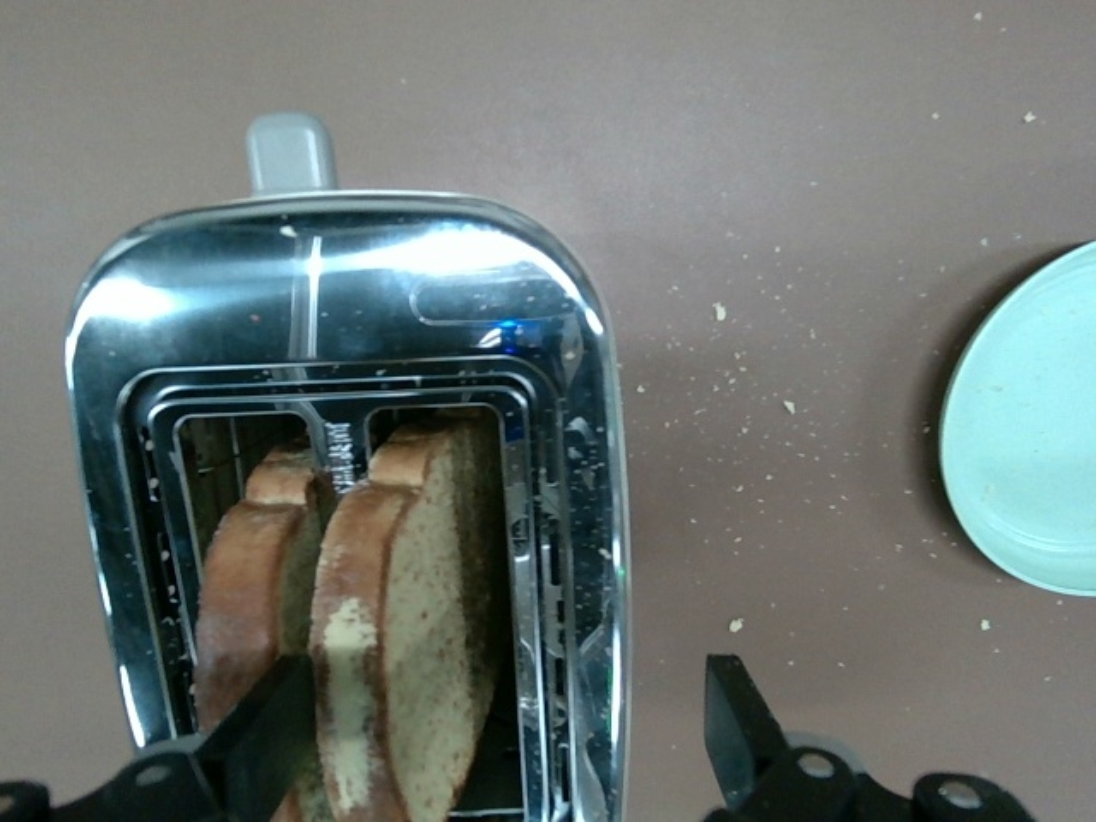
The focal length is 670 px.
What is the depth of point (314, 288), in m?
0.167
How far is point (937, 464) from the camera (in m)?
0.373
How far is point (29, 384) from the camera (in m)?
0.353
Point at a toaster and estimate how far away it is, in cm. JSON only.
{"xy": [317, 312], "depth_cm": 16.8}
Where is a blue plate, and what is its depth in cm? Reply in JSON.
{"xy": [1018, 427], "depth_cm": 36.3}
